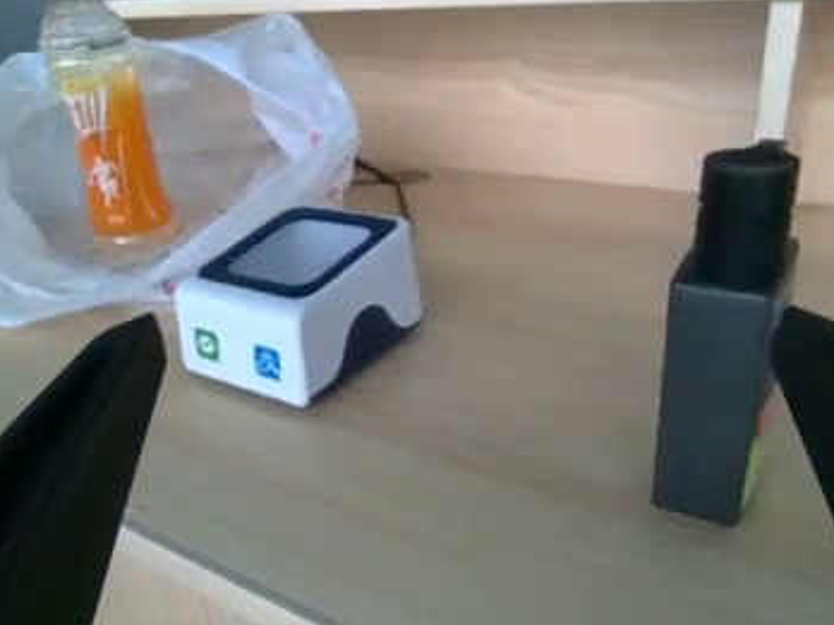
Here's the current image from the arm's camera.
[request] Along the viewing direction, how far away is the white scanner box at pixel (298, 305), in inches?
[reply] I'd estimate 15.6 in.
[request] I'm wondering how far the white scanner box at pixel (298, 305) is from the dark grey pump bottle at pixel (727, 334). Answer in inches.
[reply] Around 8.2 in, point to point.
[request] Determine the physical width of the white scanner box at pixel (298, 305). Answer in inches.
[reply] I'd put it at 5.6 in.
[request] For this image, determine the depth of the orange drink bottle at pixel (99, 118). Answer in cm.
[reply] Close to 61.2 cm.
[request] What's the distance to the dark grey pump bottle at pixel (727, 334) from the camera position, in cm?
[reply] It's roughly 26.9 cm from the lens.
